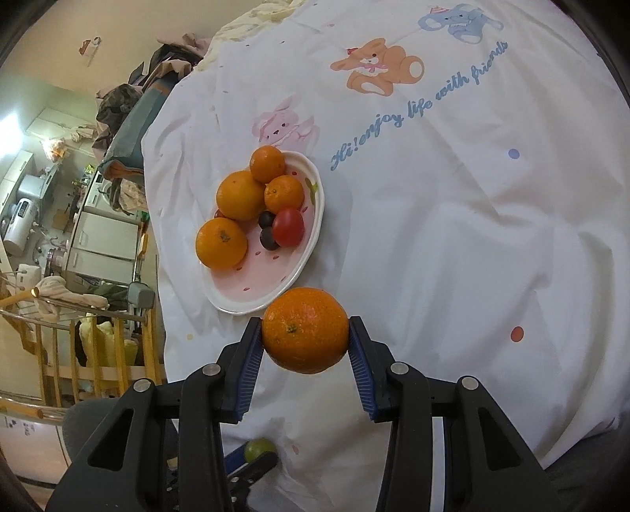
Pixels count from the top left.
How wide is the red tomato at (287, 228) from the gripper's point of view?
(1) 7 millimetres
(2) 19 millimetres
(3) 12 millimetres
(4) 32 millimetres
4
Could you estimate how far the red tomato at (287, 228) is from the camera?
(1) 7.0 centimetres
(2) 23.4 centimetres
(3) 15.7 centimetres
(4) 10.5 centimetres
2
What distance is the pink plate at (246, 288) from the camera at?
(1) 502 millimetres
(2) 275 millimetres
2
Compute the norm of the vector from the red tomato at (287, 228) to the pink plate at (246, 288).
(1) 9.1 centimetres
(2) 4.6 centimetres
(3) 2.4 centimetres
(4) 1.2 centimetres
1
